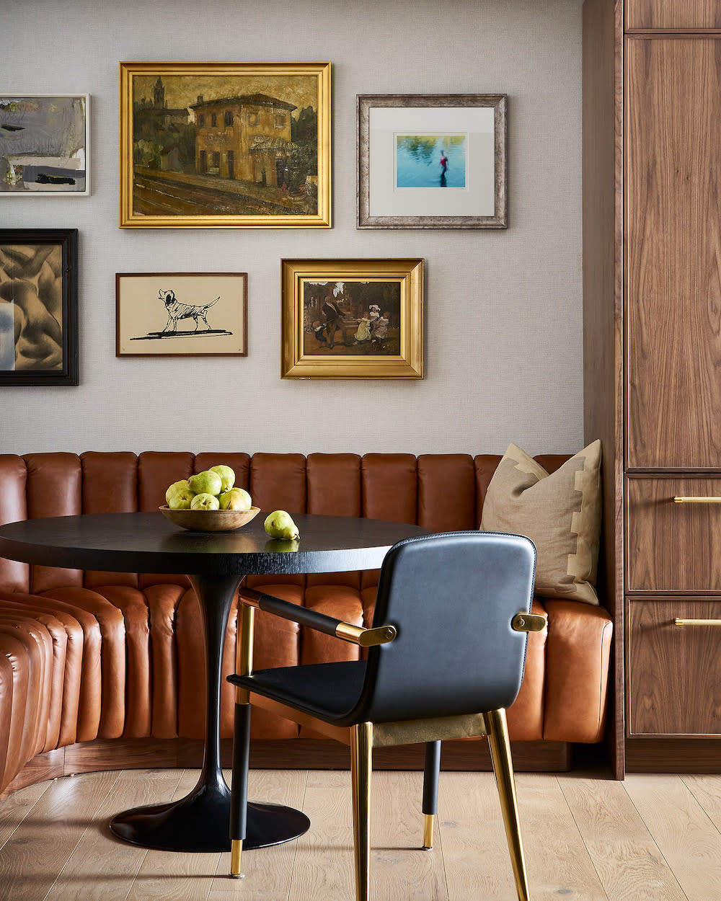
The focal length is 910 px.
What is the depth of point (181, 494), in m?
2.225
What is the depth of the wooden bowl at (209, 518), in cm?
221.1
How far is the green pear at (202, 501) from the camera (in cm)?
219.1
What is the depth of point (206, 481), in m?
2.234
